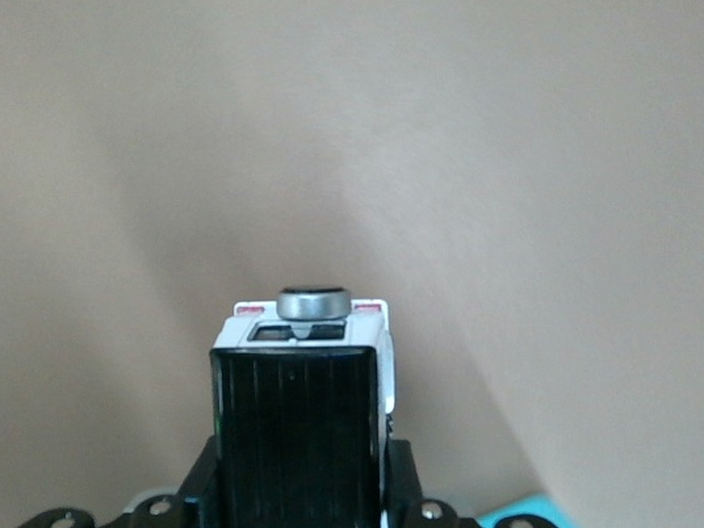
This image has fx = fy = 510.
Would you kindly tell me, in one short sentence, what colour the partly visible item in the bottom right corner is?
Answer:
It is turquoise blue.
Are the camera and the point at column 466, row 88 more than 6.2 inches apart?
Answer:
yep
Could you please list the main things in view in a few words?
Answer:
Gripper mechanism, plain surface, partly visible item at lower right
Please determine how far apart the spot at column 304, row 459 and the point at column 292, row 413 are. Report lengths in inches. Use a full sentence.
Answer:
Measured in 3D, the distance from the spot at column 304, row 459 to the point at column 292, row 413 is 0.5 inches.
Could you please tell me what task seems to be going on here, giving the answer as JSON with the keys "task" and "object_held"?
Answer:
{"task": "unclear; the gripper is facing a plain surface", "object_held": "none clearly visible"}
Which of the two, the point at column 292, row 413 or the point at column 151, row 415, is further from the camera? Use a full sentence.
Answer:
Between the point at column 292, row 413 and the point at column 151, row 415, the greater distance from the camera belongs to the point at column 151, row 415.
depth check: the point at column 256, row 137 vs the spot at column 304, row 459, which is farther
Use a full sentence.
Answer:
Measured from the camera, the farther of the point at column 256, row 137 and the spot at column 304, row 459 is the point at column 256, row 137.
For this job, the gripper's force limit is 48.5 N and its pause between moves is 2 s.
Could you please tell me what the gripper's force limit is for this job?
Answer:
The gripper's force limit is 48.5 N.
